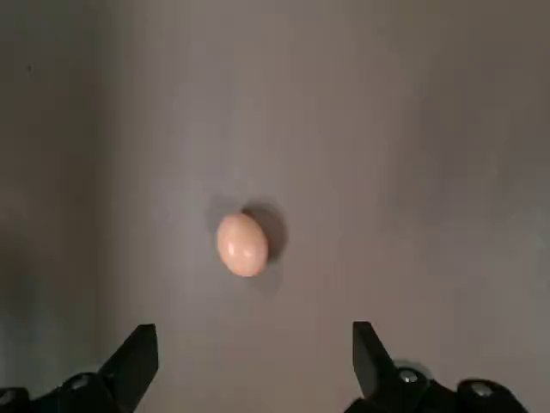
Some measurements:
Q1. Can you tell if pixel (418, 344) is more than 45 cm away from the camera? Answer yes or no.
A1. no

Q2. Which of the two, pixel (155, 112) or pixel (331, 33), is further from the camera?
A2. pixel (155, 112)

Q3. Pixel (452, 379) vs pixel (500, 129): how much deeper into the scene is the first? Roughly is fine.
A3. 5 cm

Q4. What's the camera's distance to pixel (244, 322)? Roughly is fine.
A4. 33 cm

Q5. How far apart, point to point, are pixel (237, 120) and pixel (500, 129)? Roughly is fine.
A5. 21 cm

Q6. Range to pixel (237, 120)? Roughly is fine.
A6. 29 cm

